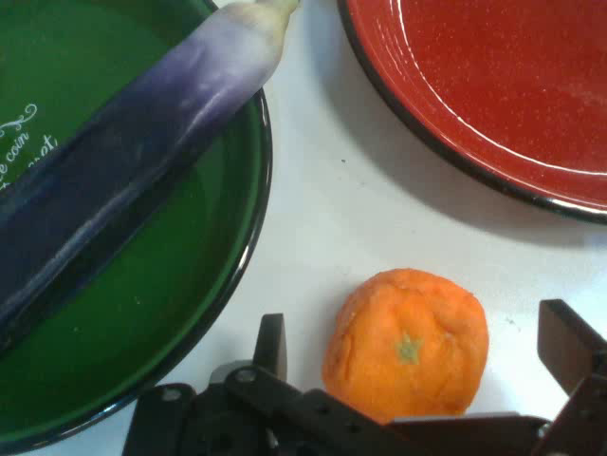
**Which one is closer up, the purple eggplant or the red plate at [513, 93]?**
the purple eggplant

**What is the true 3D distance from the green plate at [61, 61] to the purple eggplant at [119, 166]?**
9.8 cm

